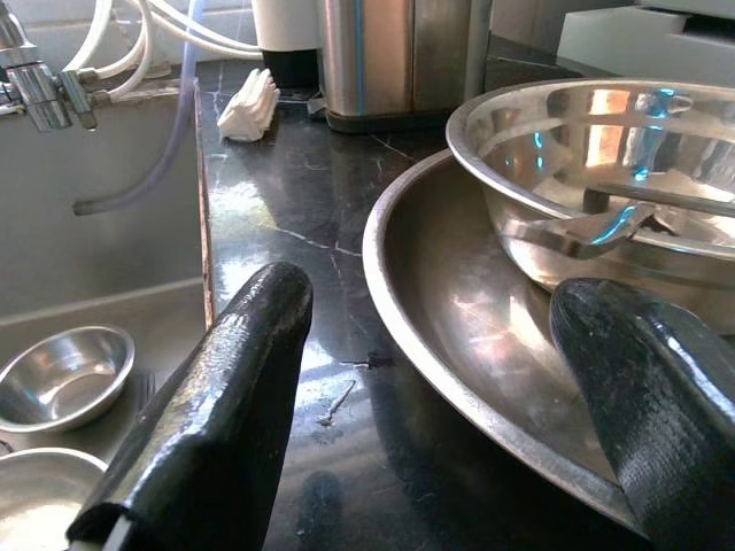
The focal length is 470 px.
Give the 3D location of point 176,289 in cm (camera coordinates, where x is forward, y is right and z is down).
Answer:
(55.3, -24.1, 2.8)

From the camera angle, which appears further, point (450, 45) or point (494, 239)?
point (450, 45)

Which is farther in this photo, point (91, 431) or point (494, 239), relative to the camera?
point (91, 431)

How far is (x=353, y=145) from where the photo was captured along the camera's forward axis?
29.5 cm

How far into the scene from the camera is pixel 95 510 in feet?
0.159

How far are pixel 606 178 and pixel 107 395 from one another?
43.0cm

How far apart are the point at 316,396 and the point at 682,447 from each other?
9.4cm

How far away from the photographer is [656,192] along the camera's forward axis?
0.592 ft

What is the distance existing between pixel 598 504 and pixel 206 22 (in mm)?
496

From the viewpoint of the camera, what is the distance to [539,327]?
0.498 ft

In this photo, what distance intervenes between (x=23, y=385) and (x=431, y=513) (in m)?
0.481

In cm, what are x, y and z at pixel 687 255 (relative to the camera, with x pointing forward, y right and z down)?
(10.8, 7.3, -0.2)

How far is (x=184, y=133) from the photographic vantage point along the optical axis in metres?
0.455

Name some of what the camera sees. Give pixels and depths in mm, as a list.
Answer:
- dark marble counter (287,196): 242 mm
- wide steel tray (435,310): 149 mm
- steel mixing bowl (596,149): 194 mm

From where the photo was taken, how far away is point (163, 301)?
0.538 m

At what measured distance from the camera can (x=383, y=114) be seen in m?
0.306

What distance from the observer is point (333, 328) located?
157mm
